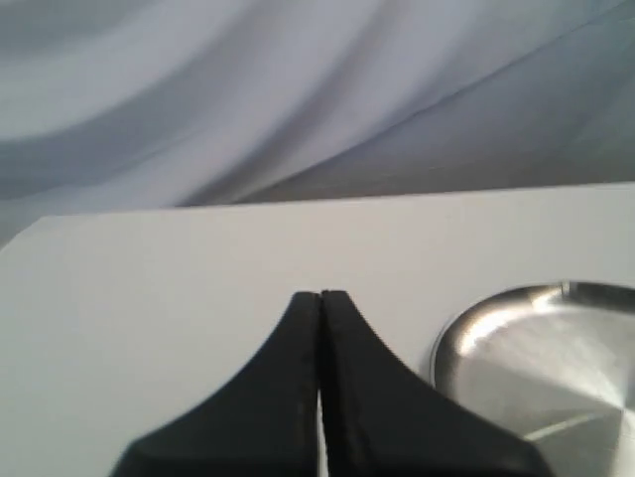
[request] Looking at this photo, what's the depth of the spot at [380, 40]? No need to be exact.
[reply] 104 centimeters.
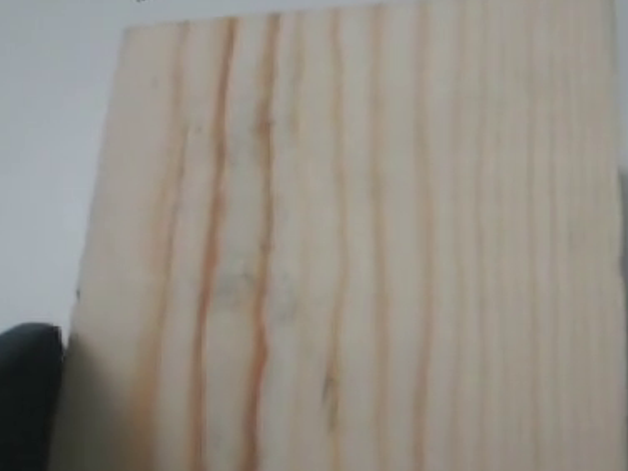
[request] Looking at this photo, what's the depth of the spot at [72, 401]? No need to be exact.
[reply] 11 centimeters.
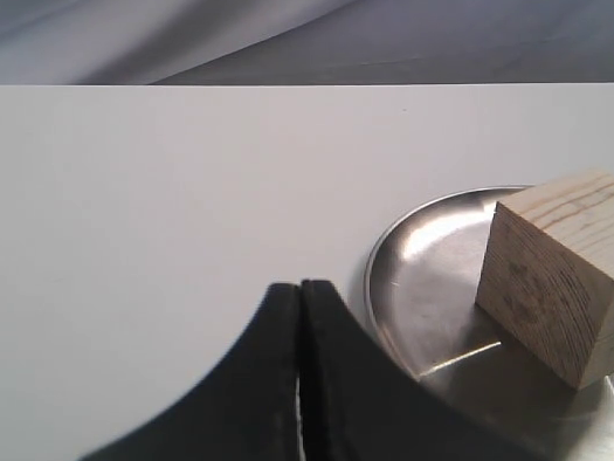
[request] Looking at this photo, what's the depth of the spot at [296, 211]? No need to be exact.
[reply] 47 centimeters.
